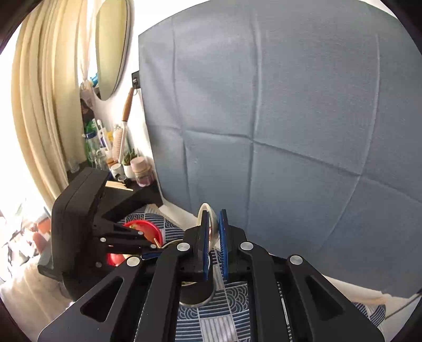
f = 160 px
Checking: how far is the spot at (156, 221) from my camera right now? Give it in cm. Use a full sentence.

By my estimate, the spot at (156, 221) is 51.9 cm from the camera.

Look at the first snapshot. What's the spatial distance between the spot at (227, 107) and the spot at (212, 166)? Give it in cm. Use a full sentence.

The spot at (227, 107) and the spot at (212, 166) are 14.7 cm apart.

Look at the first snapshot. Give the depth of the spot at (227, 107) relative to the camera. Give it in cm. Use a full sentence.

Along the camera's viewing axis, the spot at (227, 107) is 28.6 cm out.

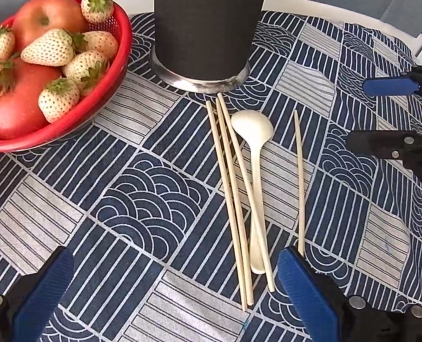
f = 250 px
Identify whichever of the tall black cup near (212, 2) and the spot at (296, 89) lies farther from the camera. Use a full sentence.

From the camera's viewpoint, the farther of the tall black cup near (212, 2) and the spot at (296, 89) is the spot at (296, 89).

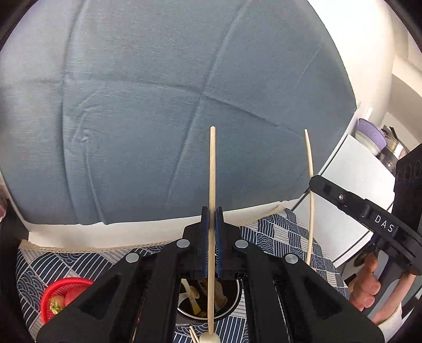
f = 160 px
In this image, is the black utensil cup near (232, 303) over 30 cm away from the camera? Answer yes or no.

no

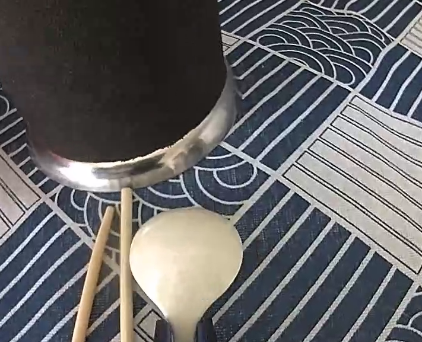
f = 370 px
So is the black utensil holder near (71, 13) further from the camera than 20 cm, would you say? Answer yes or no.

no

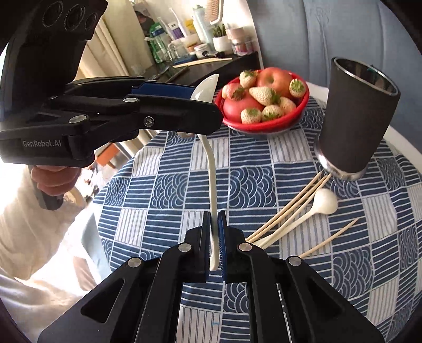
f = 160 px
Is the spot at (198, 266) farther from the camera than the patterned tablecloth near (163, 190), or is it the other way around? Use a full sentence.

In this photo, of the spot at (198, 266) and the patterned tablecloth near (163, 190), the more distant one is the patterned tablecloth near (163, 190).

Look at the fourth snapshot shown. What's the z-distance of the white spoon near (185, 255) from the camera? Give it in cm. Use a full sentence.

The white spoon near (185, 255) appears at a camera distance of 12.7 cm.

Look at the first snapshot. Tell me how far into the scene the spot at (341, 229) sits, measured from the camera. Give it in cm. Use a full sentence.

Seen from the camera, the spot at (341, 229) lies at a depth of 23.0 cm.

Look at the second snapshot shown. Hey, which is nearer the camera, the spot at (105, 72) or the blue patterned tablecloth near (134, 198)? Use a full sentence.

Depth-wise, of the spot at (105, 72) and the blue patterned tablecloth near (134, 198), the nearer is the spot at (105, 72).

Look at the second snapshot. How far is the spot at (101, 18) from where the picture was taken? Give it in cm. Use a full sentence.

Relative to the camera, the spot at (101, 18) sits at a depth of 17.4 cm.

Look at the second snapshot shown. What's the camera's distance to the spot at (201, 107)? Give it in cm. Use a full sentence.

Looking through the camera, the spot at (201, 107) is about 24.4 cm away.

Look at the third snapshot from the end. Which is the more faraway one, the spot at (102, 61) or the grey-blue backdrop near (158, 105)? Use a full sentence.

Ranking the spot at (102, 61) and the grey-blue backdrop near (158, 105) by depth, the farther comes out as the grey-blue backdrop near (158, 105).

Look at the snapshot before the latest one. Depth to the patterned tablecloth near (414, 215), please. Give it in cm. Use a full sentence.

The distance between the lens and the patterned tablecloth near (414, 215) is 14.2 cm.

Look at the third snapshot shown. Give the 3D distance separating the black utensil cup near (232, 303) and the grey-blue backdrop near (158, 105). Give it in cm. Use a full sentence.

The estimated distance from the grey-blue backdrop near (158, 105) to the black utensil cup near (232, 303) is 27.3 cm.

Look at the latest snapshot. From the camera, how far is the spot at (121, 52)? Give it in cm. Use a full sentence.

Seen from the camera, the spot at (121, 52) lies at a depth of 58.6 cm.

